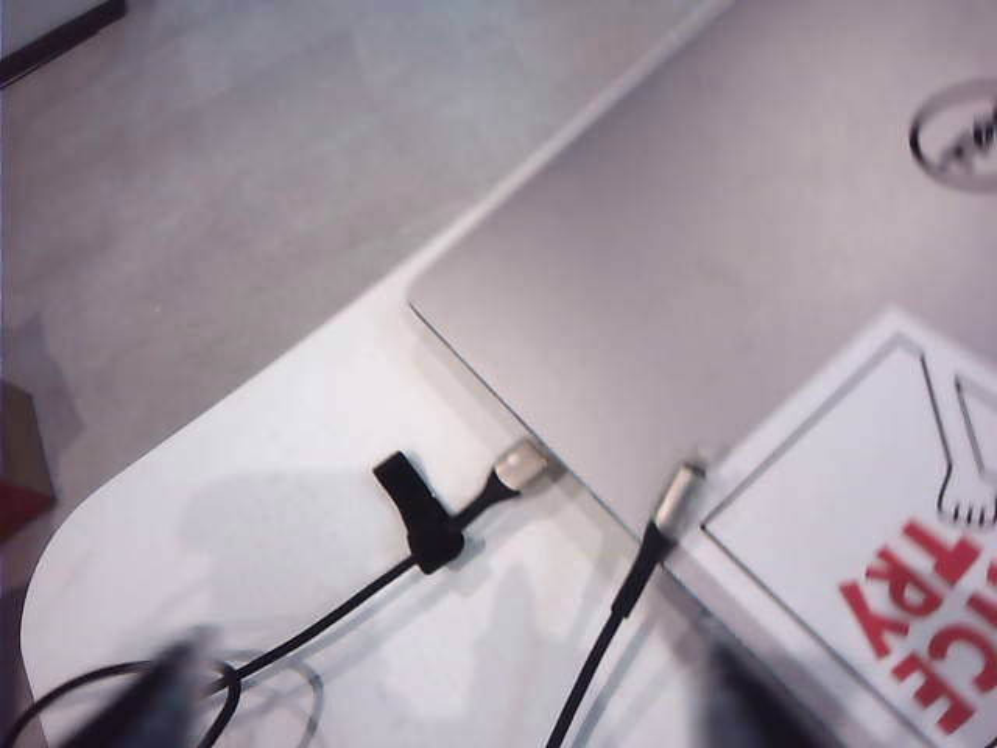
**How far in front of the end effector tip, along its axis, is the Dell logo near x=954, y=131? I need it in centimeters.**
About 16.5 cm

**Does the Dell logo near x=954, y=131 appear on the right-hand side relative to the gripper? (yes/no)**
Yes

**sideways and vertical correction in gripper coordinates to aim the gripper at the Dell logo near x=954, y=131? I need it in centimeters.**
14.4 cm to the right, 3.9 cm up

